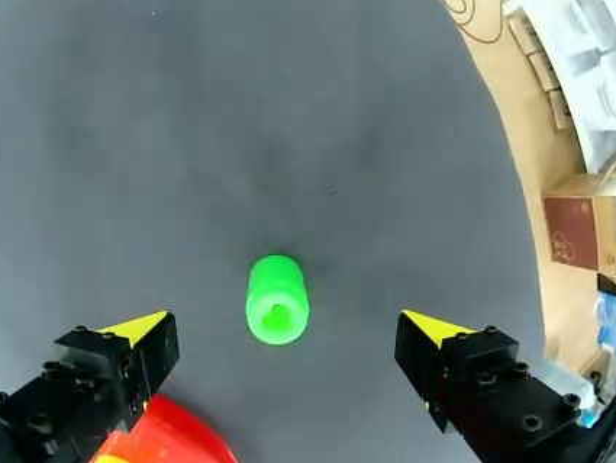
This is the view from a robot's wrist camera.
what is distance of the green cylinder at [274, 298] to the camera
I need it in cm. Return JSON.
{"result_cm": 11.0}

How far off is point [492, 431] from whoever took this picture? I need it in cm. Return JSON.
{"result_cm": 4.8}

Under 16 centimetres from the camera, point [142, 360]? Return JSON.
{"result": true}

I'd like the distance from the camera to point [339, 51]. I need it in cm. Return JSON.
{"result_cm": 14.9}

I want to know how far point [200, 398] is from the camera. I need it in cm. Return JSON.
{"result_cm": 16.6}

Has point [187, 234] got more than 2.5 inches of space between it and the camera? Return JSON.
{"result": true}

